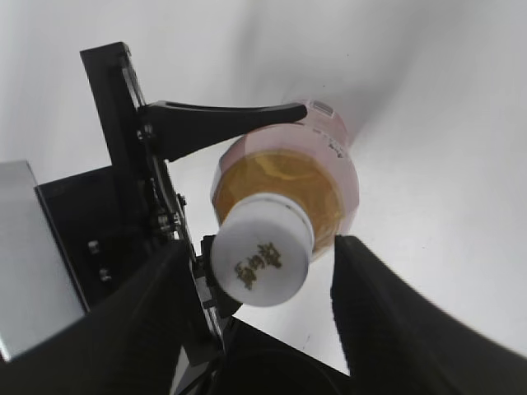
In the left-right direction, the bottle at (329, 164) is displaced from the claw by 0.03 m to the right.
The fingertips would draw even with the bottle at (329, 164) after a forward move of 0.06 m.
Looking through the camera, the cap at (263, 256) is about 0.13 m away.
